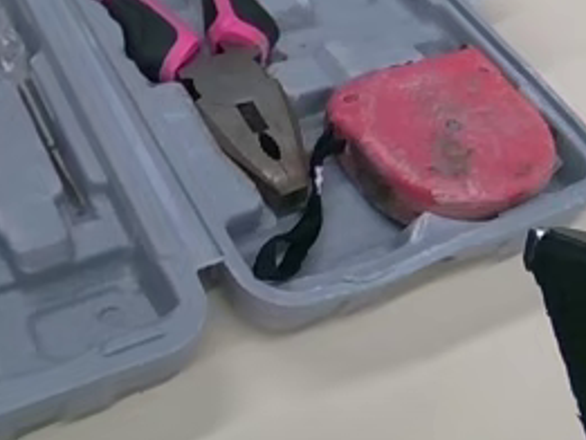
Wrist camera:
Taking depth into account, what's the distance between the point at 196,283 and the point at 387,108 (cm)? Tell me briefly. Around 8.5 cm.
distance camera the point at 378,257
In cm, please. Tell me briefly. Depth: 24.0 cm.
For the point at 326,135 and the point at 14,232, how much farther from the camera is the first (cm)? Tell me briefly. Something like 4.3 cm.
